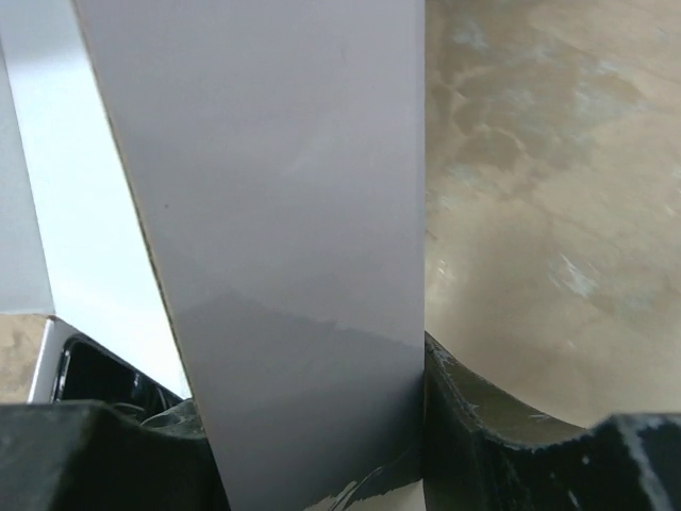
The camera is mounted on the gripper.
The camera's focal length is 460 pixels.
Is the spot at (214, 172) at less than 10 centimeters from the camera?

Yep.

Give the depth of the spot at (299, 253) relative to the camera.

7 centimeters.

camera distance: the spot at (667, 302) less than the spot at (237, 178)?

Nope.

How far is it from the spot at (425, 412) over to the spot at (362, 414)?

2 centimeters.

